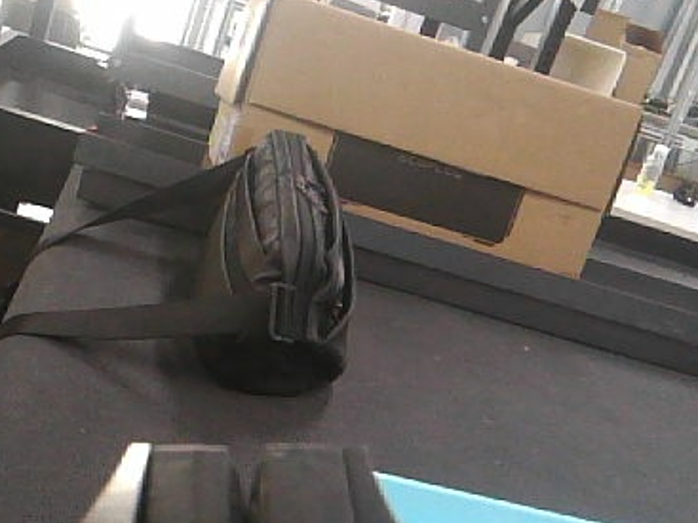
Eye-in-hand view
### Work out how far the cardboard box located at (444, 128) is from the camera's viewpoint.
46.9 inches

### What's the camera's distance to pixel (238, 174)?
37.3 inches

### Between the cardboard box located at (444, 128) and pixel (445, 132), how far is it?
0.2 inches

### What's the distance to the black bag located at (272, 271) from the camera position?
31.0 inches

